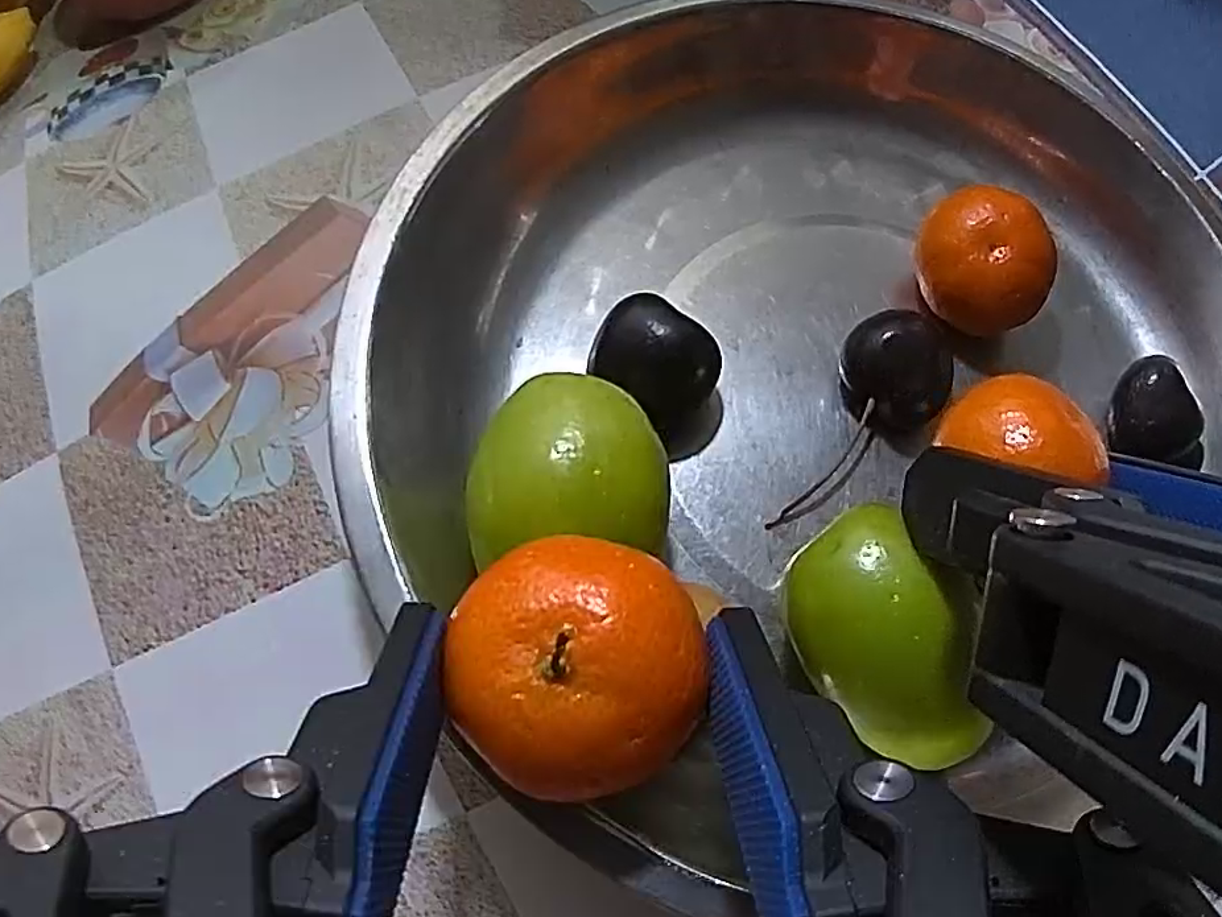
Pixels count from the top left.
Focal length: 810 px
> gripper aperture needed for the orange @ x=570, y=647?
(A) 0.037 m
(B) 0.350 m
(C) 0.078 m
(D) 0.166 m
A
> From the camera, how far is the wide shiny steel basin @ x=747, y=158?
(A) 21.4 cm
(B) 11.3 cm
A
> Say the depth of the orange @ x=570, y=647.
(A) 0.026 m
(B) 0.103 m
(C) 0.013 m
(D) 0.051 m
B
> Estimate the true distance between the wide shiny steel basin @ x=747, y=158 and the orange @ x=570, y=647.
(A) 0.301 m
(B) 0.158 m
B
